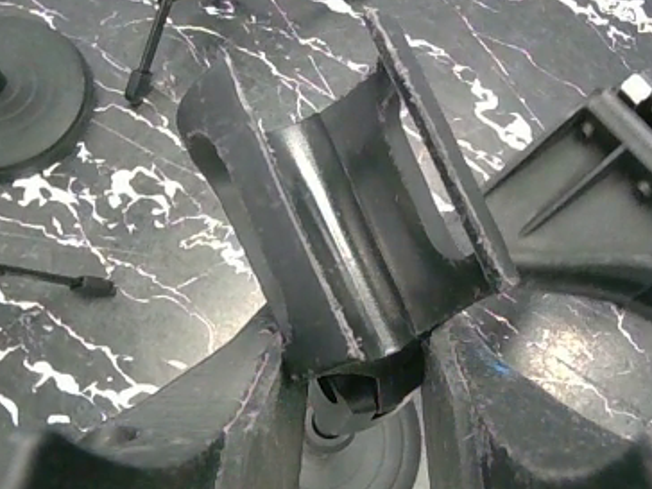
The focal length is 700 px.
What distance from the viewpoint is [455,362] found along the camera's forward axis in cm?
10.0

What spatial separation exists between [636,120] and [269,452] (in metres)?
0.196

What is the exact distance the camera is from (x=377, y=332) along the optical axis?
115mm

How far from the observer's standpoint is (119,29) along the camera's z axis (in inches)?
18.56

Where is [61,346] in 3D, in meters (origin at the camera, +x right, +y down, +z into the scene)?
(-0.149, 0.058, 0.410)

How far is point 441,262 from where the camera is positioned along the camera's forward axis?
0.369 feet

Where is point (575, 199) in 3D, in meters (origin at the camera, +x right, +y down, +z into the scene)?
(0.088, -0.016, 0.242)

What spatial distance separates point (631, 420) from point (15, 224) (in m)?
0.387

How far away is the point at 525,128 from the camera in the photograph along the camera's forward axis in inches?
18.33

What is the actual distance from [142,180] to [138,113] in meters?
0.046

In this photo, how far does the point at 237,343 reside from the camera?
111 millimetres

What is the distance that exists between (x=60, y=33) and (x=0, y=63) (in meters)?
0.041

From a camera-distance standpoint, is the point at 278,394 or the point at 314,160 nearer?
the point at 278,394

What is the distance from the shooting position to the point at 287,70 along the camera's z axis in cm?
46.9

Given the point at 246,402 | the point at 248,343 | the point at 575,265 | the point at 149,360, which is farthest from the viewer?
the point at 149,360

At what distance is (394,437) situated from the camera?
0.403 m

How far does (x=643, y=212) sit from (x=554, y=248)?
0.107ft

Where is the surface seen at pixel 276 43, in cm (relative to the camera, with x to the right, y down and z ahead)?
(-3.3, -13.6, 47.5)

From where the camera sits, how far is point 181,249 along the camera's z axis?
43.0 cm

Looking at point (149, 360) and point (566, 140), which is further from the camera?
point (149, 360)

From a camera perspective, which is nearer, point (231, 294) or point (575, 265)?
point (575, 265)

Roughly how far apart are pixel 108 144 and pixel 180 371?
150 mm

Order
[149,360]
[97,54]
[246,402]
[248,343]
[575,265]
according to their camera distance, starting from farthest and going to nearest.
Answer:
[97,54] → [149,360] → [575,265] → [248,343] → [246,402]
